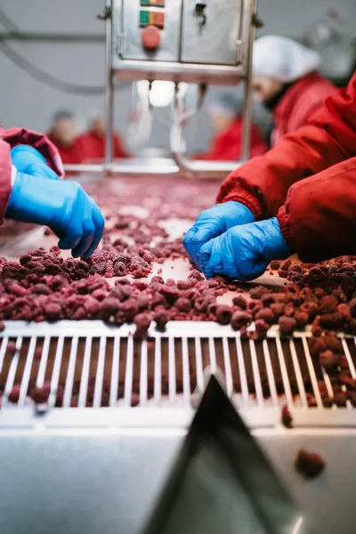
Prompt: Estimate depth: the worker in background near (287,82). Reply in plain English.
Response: In camera coordinates, the worker in background near (287,82) has a depth of 2.63 m.

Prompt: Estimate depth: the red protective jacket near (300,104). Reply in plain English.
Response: In camera coordinates, the red protective jacket near (300,104) has a depth of 2.51 m.

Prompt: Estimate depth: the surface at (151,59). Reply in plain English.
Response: In camera coordinates, the surface at (151,59) has a depth of 1.92 m.

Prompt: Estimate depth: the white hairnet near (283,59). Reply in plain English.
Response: In camera coordinates, the white hairnet near (283,59) has a depth of 2.57 m.

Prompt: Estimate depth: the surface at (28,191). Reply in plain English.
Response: In camera coordinates, the surface at (28,191) has a depth of 1.54 m.

